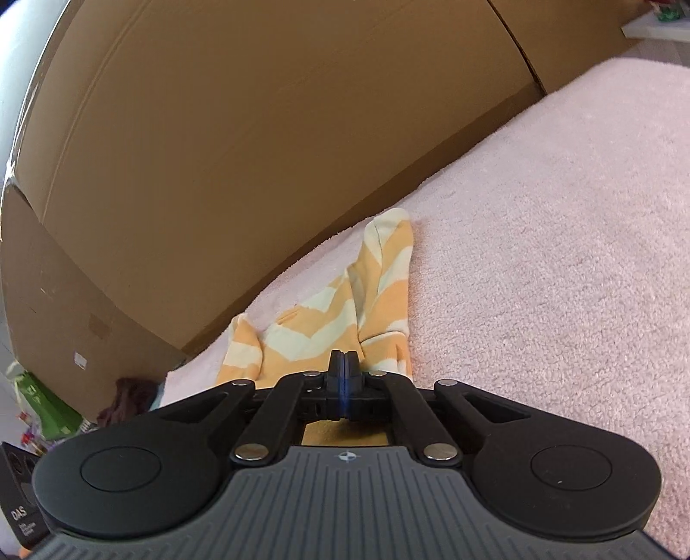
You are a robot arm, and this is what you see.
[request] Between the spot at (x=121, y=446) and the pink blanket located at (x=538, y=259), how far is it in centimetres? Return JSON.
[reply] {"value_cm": 16.9}
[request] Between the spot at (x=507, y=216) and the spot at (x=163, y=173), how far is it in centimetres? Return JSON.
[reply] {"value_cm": 35.4}
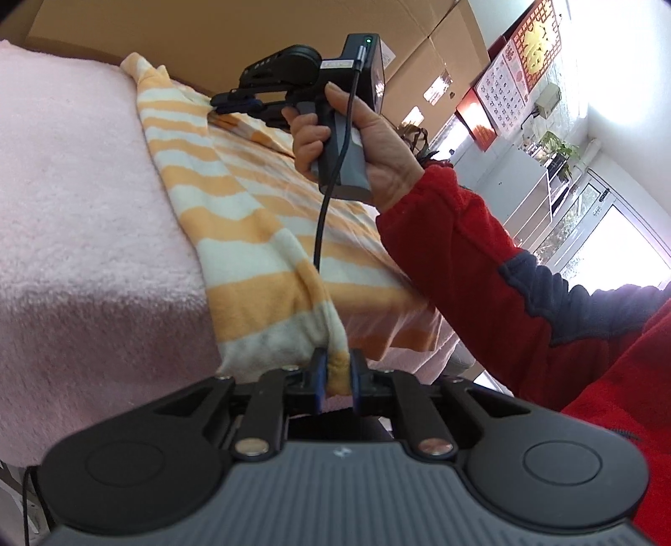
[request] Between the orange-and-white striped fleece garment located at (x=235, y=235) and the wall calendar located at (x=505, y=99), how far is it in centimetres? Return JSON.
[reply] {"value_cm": 111.4}
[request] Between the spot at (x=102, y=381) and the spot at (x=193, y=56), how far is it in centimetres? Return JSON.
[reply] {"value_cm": 48.3}
